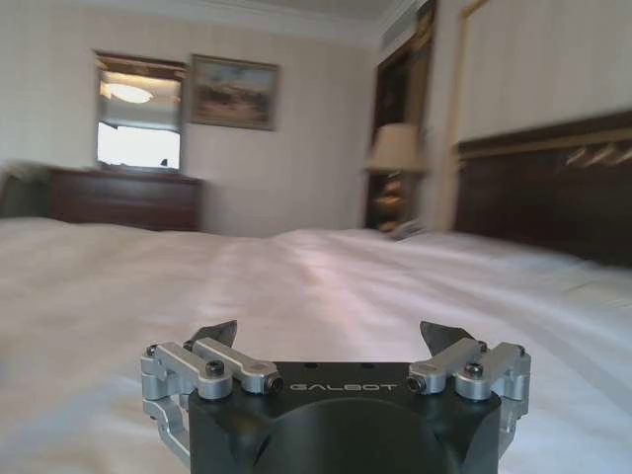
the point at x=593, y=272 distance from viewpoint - 1.10 metres
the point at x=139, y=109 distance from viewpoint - 3.40 metres
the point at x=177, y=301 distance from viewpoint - 0.76 metres
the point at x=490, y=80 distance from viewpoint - 2.00 metres
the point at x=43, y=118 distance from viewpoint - 3.29 metres
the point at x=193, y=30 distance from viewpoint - 3.40 metres
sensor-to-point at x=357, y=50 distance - 3.70 metres
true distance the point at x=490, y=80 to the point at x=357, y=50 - 2.03 metres
